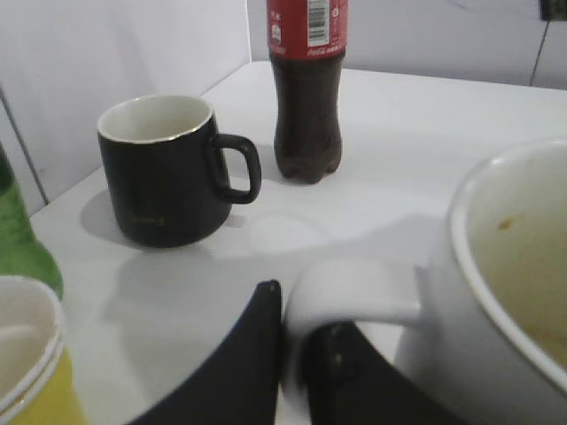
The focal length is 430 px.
Q: What does the dark grey mug measure across?
A: 16.9 centimeters
B: 10.6 centimeters
C: 6.7 centimeters
D: 4.2 centimeters
A: B
Q: camera to the cola bottle distance pls
A: 59.8 centimeters
B: 34.4 centimeters
A: B
Q: Is it the dark grey mug or the cup that's farther from the camera?
A: the dark grey mug
B: the cup
A: A
